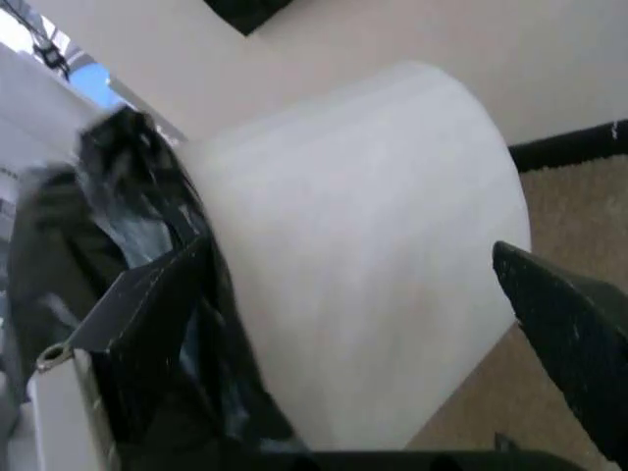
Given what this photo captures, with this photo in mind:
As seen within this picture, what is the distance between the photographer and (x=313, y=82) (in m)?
0.544

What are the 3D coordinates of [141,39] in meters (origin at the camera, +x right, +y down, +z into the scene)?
(-0.309, -0.271, 0.580)

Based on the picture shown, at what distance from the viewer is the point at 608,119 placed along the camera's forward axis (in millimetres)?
437

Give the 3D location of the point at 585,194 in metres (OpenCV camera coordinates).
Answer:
(0.416, -0.047, 0.474)

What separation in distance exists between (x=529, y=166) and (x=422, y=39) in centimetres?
26.8

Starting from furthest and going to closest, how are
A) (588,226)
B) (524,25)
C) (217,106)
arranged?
(217,106) > (588,226) > (524,25)

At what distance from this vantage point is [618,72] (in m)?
0.383

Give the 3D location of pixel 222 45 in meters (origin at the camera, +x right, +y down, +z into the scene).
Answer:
(-0.149, -0.242, 0.537)

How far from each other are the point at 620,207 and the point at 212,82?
67.9 cm

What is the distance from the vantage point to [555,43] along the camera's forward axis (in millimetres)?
377

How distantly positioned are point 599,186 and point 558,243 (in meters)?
0.082

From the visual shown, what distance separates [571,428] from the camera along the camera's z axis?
1.311 ft

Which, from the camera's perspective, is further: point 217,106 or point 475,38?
point 217,106

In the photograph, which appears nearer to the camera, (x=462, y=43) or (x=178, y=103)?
(x=462, y=43)

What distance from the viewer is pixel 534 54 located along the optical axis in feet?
1.298

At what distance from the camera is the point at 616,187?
453 mm

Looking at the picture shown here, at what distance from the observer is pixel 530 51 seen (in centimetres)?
39.4

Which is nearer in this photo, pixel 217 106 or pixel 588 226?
pixel 588 226

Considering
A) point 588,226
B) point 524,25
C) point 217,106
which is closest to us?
point 524,25

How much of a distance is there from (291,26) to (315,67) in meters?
0.065

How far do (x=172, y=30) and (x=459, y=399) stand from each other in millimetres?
658

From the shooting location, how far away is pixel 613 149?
45.9 centimetres
